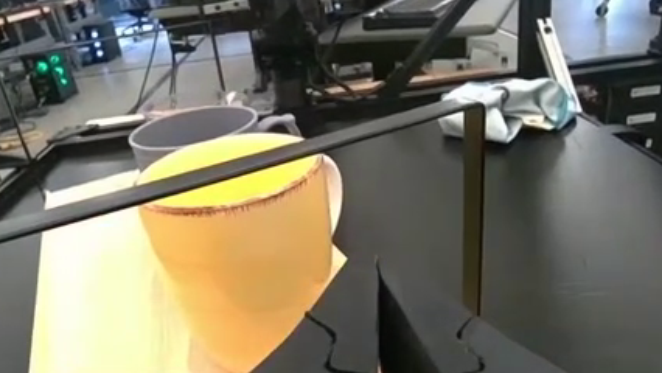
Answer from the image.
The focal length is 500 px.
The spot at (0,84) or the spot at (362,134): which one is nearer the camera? the spot at (362,134)
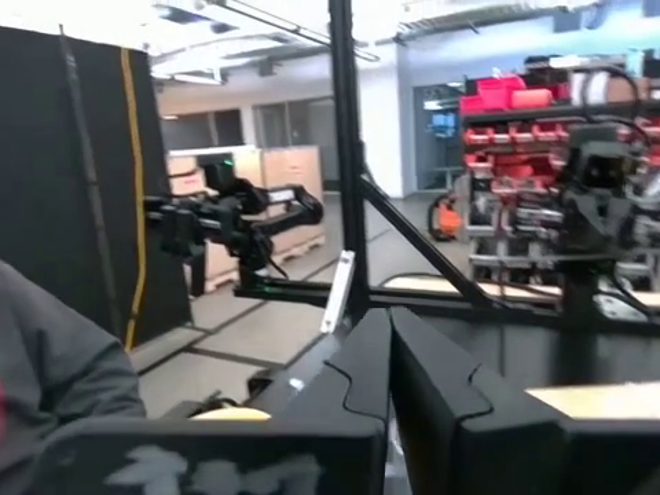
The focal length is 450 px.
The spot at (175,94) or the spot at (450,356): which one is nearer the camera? the spot at (450,356)
